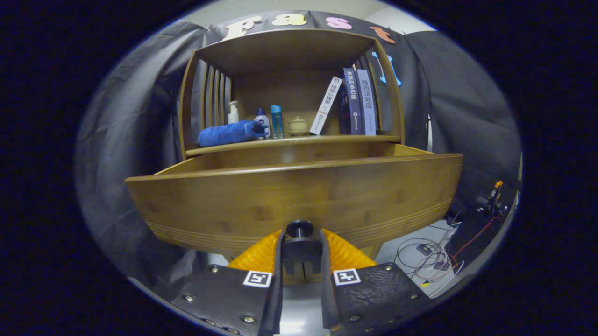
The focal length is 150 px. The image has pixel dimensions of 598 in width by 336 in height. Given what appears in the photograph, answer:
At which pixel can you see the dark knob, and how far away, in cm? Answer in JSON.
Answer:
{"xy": [299, 228], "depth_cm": 14.0}

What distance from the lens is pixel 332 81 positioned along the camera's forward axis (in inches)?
16.50

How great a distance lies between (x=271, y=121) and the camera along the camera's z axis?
59.0cm

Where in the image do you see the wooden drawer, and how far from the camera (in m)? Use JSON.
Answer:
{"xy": [294, 196], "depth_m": 0.137}

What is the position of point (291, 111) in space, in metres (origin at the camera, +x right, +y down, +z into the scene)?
(-0.050, -0.307, 0.602)

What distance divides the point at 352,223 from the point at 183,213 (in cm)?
19.9

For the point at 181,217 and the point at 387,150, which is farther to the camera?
the point at 387,150

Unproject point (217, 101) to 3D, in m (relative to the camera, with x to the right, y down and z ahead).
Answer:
(-0.304, -0.294, 0.421)

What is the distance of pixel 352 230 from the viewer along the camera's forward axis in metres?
0.153

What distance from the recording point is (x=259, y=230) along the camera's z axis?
0.476ft

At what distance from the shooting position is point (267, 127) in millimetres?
552

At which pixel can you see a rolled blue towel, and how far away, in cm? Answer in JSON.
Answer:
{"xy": [229, 133], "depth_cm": 33.4}

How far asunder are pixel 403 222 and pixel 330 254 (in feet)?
0.423

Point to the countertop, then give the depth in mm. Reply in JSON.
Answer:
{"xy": [327, 139], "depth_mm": 302}

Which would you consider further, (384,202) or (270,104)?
(270,104)

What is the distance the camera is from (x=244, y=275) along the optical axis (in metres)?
0.061

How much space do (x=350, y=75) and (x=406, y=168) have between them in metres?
0.428

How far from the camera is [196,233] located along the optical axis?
0.145 metres

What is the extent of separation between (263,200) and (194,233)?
117 mm

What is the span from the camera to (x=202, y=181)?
0.129 meters
